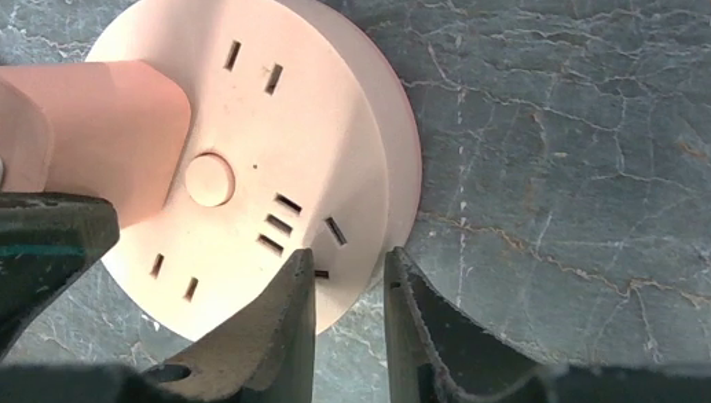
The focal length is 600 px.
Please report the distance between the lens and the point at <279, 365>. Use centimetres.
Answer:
approximately 7.8 cm
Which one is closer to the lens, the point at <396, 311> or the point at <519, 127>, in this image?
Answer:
the point at <396, 311>
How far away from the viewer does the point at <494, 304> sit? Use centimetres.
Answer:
approximately 16.5 cm
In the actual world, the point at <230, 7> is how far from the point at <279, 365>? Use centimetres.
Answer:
approximately 10.1 cm
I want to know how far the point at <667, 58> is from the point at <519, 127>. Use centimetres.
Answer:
approximately 3.8 cm
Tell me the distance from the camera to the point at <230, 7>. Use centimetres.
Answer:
approximately 14.7 cm
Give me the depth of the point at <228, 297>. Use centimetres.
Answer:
approximately 16.3 cm
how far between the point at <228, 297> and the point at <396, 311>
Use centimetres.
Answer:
approximately 7.0 cm
